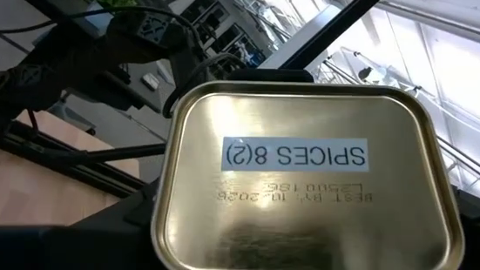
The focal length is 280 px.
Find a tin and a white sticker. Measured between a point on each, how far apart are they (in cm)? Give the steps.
Tin: at (305, 186), depth ≈ 6.4 cm
White sticker: at (253, 153), depth ≈ 6.8 cm
Difference across the image ≈ 1.4 cm
Depth difference = 6.8 - 6.4 = 0.4 cm
Distance = sqrt(difference across the image^2 + depth difference^2) = sqrt(1.4^2 + 0.4^2) = 1.5 cm
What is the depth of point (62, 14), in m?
0.83
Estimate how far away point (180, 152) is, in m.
0.07
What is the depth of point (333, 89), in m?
0.08
